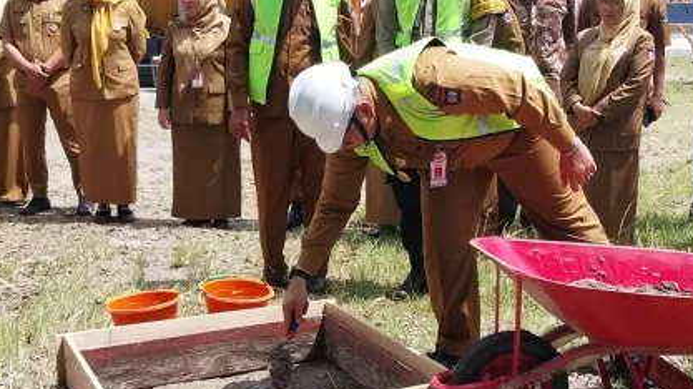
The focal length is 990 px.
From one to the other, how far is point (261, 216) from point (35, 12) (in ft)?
9.39

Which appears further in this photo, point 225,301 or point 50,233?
point 50,233

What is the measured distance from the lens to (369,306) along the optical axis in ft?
16.1

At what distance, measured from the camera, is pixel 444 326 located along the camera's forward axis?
12.4 ft

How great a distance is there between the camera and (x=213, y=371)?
4.12 m

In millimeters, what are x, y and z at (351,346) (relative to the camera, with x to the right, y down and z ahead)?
(20, 624, 4060)

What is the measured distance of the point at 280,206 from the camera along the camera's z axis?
5.40 metres

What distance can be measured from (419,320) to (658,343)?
1876 millimetres

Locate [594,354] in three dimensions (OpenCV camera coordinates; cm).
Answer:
(77, 50, 307)

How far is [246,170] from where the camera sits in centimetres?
970

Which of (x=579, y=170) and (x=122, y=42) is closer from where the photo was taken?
(x=579, y=170)

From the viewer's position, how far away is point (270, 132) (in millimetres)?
5509

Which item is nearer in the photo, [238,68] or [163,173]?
[238,68]

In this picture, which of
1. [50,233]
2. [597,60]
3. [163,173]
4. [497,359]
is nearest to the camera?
[497,359]

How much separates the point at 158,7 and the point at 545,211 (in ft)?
46.0

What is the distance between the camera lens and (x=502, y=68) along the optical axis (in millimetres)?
3197

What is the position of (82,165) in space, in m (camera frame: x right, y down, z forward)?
(-1.89, -0.21, 7.14)

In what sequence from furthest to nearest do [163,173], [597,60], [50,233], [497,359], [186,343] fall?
1. [163,173]
2. [50,233]
3. [597,60]
4. [186,343]
5. [497,359]

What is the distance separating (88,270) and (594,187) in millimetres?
2901

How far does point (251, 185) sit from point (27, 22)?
2.52 meters

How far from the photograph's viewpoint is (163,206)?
792 centimetres

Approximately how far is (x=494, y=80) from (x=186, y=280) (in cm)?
292

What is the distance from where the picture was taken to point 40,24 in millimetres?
7150
